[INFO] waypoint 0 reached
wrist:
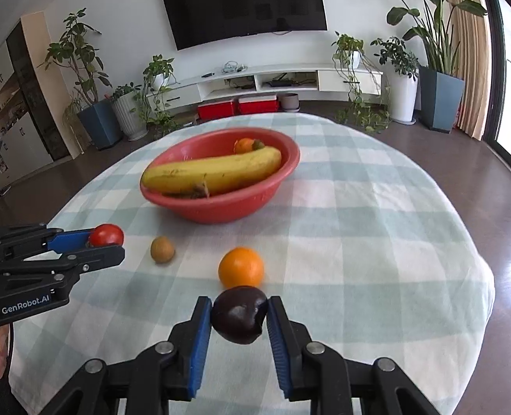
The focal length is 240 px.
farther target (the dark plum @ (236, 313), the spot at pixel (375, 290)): The spot at pixel (375, 290)
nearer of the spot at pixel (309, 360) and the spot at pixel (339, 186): The spot at pixel (309, 360)
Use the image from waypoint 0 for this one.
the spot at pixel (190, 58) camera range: 185.3 cm
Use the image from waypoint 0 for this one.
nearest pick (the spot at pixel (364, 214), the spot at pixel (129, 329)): The spot at pixel (129, 329)
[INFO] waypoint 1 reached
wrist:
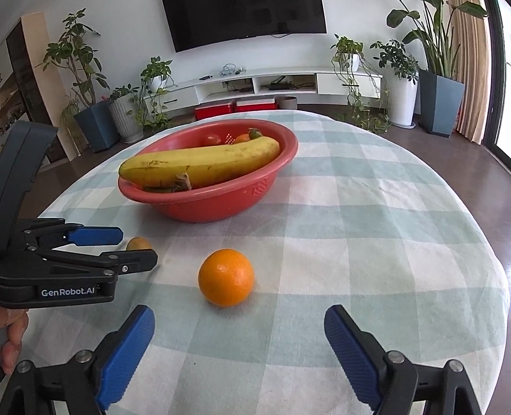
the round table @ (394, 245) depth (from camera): 17.7 cm
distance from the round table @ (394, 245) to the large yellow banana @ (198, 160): 17.8 cm
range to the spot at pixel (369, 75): 145.6 cm
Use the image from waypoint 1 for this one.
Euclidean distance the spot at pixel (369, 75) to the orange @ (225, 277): 190.7 cm
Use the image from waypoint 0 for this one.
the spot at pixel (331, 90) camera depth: 163.5 cm
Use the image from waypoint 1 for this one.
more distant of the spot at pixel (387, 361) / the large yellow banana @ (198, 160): The large yellow banana @ (198, 160)
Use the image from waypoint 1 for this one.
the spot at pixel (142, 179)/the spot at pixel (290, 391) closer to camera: The spot at pixel (290, 391)
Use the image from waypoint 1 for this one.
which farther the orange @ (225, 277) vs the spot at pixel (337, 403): The orange @ (225, 277)
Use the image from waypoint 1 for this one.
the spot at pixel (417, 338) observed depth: 11.2 cm
